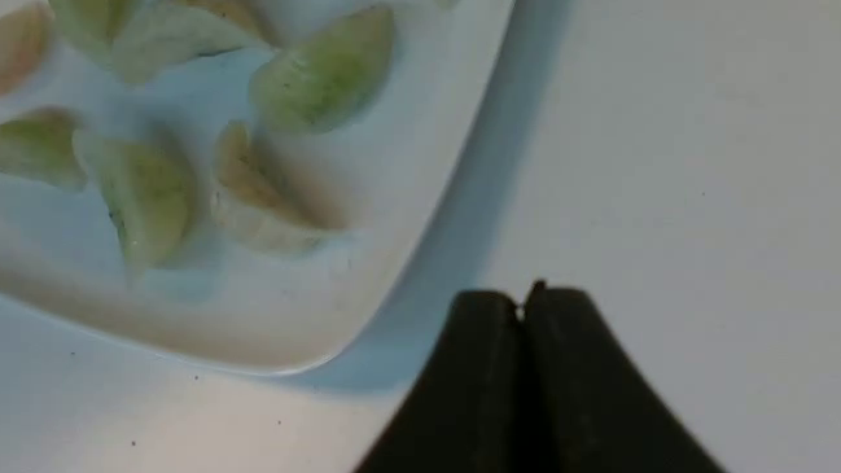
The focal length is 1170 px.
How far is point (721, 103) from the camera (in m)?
0.377
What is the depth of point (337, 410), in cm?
38.0
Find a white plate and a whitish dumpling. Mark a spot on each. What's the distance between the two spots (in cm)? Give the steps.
White plate: at (252, 312), depth ≈ 39.4 cm
Whitish dumpling: at (315, 86), depth ≈ 40.2 cm
Difference in the image plane ≈ 7.9 cm
Depth difference = 40.2 - 39.4 = 0.8 cm
Total distance = √(difference in the image plane² + depth difference²) = √(7.9² + 0.8²) = 7.9 cm
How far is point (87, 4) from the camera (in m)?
0.445
